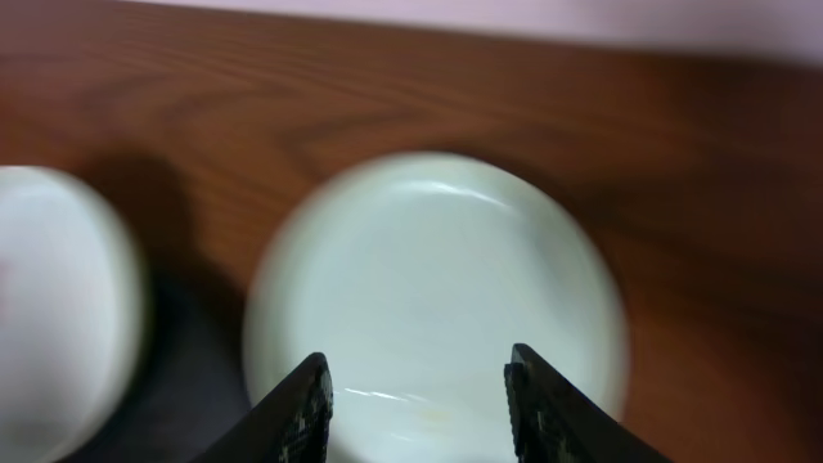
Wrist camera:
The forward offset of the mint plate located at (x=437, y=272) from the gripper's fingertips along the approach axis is 13.4 centimeters.
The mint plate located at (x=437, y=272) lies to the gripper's right.
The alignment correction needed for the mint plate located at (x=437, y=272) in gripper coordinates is 1.6 centimeters right and 4.9 centimeters down.
